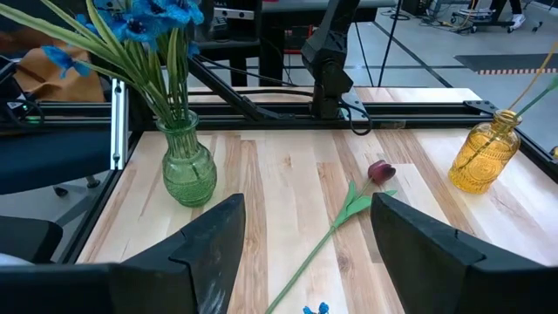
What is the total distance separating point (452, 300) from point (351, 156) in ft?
1.497

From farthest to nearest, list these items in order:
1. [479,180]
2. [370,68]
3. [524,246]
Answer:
[370,68] > [479,180] > [524,246]

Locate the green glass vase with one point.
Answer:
(189, 163)

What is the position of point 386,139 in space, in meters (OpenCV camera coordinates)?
(0.204, -0.036, 0.553)

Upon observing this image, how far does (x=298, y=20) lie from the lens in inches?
30.19

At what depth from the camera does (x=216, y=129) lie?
0.558 metres

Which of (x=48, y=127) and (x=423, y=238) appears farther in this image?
(x=48, y=127)

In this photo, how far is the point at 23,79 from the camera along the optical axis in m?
0.935

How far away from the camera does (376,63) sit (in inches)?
125.18

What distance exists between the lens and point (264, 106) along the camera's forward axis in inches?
23.48

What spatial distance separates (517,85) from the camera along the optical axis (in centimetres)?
284.4

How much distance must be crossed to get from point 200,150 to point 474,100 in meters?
0.642

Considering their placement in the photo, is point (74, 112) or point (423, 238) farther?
point (74, 112)

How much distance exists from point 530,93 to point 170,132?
3.532 m

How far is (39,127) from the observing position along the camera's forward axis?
52.6 centimetres

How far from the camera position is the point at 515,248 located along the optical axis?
1.236 feet

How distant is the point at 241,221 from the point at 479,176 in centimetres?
46.3

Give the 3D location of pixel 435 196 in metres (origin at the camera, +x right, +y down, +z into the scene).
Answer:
(0.241, 0.060, 0.442)
